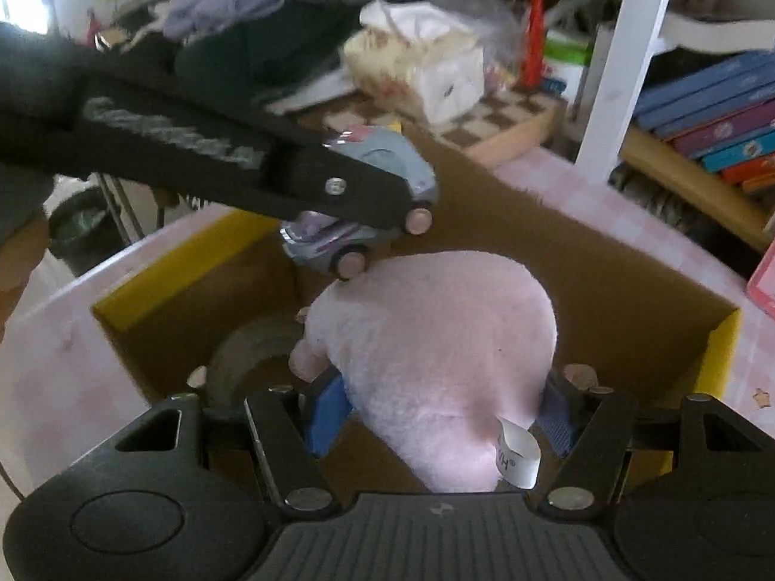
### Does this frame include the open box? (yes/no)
yes

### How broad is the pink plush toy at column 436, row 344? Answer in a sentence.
I'd put it at 6.5 centimetres.

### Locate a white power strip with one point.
The camera can't see the white power strip from here.

